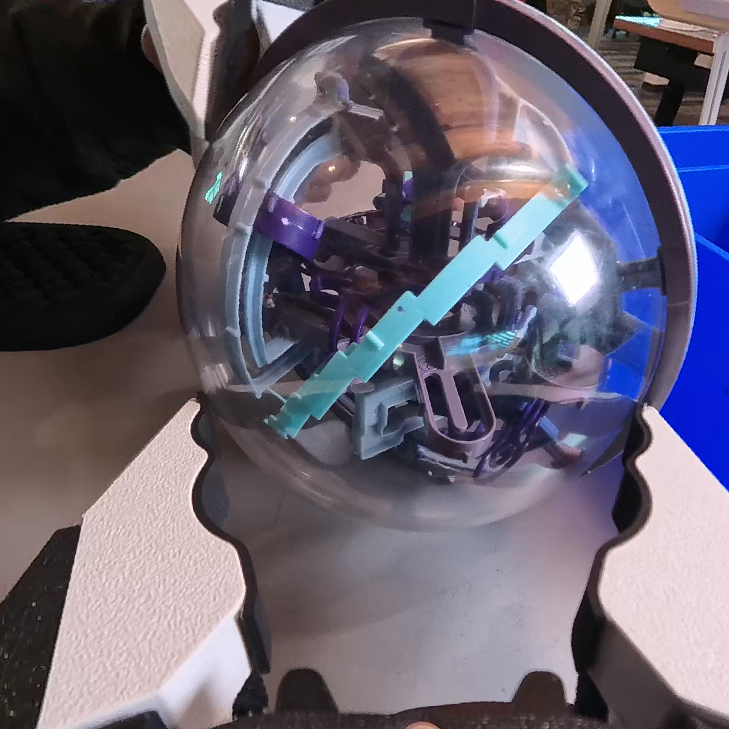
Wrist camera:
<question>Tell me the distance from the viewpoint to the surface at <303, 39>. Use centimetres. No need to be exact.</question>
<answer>14 centimetres.</answer>
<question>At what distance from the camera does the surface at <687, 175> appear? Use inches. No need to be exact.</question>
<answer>13 inches.</answer>
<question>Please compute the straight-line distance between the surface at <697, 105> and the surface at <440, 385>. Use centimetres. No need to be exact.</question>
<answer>506 centimetres.</answer>
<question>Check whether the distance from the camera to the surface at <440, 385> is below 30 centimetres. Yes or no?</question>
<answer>Yes.</answer>
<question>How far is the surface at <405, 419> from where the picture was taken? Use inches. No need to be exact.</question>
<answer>5 inches.</answer>
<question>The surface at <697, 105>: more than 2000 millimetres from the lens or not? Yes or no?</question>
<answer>Yes.</answer>
